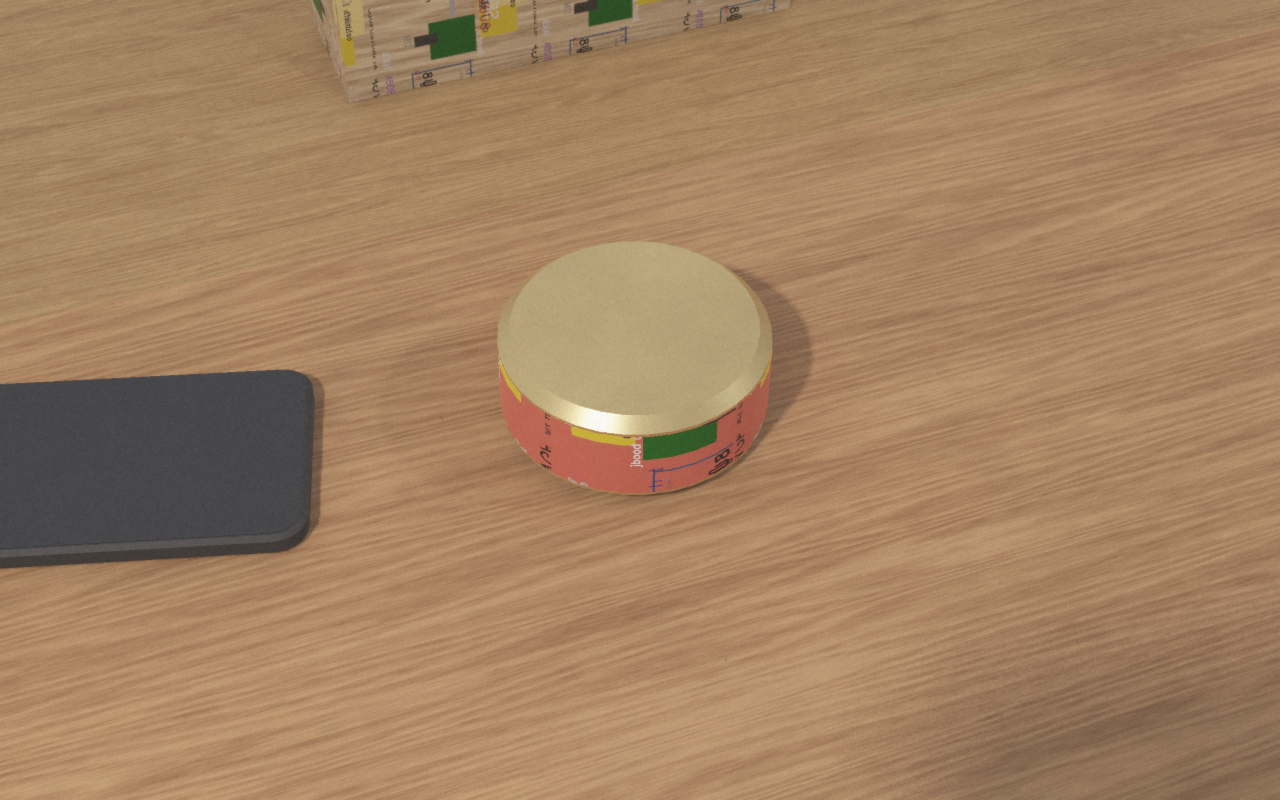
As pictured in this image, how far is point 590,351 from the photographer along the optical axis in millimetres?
591

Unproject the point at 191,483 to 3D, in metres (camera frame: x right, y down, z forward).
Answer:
(-0.135, 0.025, 0.588)

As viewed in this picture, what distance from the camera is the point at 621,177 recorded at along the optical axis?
5.902 feet

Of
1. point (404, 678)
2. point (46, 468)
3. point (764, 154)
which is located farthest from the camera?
point (764, 154)

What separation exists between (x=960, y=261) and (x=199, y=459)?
26.6 cm

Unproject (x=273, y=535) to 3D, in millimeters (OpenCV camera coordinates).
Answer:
(-108, 40, 575)

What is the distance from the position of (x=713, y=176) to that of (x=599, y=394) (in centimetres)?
15.3

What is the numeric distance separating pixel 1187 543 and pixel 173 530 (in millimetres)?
303

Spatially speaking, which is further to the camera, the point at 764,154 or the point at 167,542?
the point at 764,154

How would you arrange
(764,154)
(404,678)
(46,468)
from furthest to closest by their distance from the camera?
(764,154) → (46,468) → (404,678)

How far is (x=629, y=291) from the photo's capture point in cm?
60.9

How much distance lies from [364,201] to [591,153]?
21.7 centimetres

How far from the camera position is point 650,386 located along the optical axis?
1.905ft

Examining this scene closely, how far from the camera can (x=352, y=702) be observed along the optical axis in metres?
0.54

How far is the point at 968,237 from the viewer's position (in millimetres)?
682

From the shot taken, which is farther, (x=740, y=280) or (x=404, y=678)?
(x=740, y=280)

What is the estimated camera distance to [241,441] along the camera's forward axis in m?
0.60

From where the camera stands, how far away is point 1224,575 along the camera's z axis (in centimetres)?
57.8

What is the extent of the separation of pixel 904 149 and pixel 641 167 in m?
1.10

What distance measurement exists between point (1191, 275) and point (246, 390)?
1.052ft

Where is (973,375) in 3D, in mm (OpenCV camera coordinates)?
(109, -8, 635)

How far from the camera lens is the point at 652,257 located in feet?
2.04
